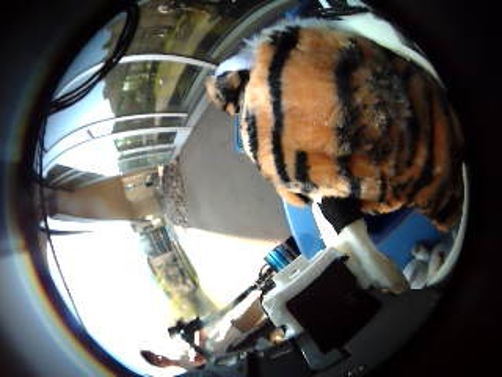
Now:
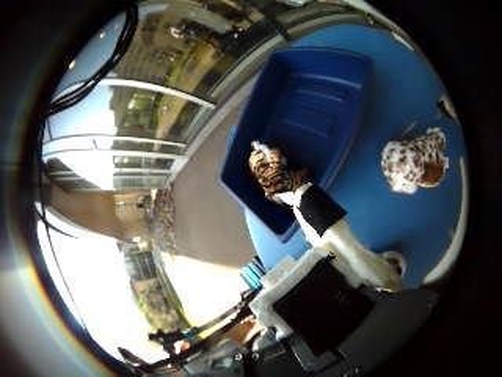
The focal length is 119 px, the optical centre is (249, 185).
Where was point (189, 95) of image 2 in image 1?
[187, 58]
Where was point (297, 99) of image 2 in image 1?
out of view
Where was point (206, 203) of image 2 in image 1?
[215, 174]
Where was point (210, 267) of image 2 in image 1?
[224, 239]
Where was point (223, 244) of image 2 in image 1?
[236, 215]
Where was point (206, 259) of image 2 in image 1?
[219, 231]
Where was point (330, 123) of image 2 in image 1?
out of view
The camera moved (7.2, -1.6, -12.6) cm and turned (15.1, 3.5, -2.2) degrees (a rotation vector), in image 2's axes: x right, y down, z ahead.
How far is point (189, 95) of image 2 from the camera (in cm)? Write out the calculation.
Match in image 1: (187, 58)
Lens distortion: too large to triangulate
Depth ≈ 113.9 cm
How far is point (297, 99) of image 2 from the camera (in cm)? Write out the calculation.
Match in image 1: out of view, so can't triangulate
Depth ≈ 25.6 cm
